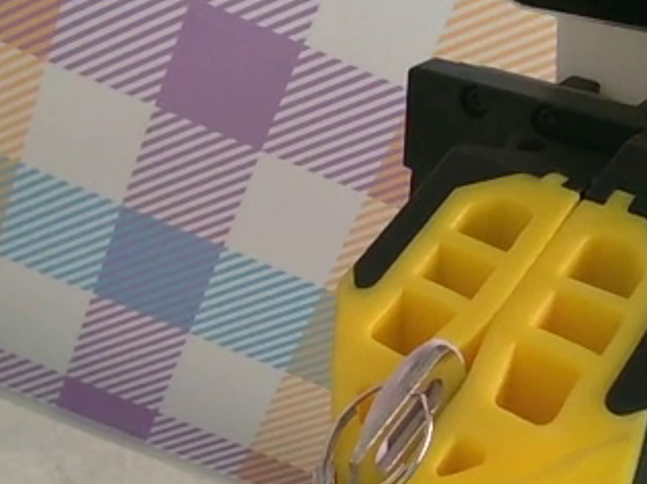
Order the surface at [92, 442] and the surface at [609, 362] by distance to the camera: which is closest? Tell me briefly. It looks like the surface at [609, 362] is nearer.
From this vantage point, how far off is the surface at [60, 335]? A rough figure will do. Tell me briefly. Close to 0.70 m.
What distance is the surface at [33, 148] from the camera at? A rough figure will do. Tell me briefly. Depth: 0.63 m.
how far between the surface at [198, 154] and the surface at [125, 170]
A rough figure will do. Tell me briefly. My estimate is 0.06 m.
